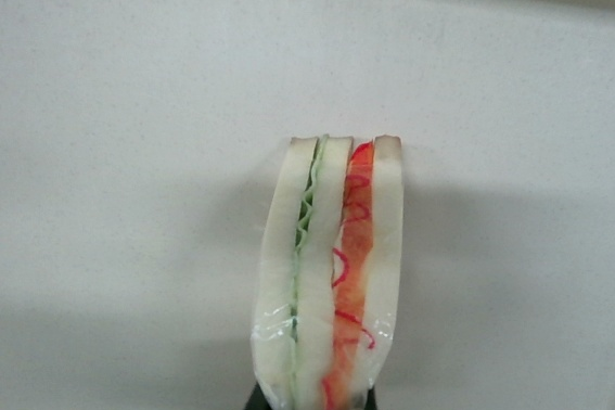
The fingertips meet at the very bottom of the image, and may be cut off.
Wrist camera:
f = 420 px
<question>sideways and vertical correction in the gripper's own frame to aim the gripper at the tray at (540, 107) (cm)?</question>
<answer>The gripper should go 9.6cm right and 11.3cm up.</answer>
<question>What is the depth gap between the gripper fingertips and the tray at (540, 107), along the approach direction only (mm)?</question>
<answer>About 40mm.</answer>
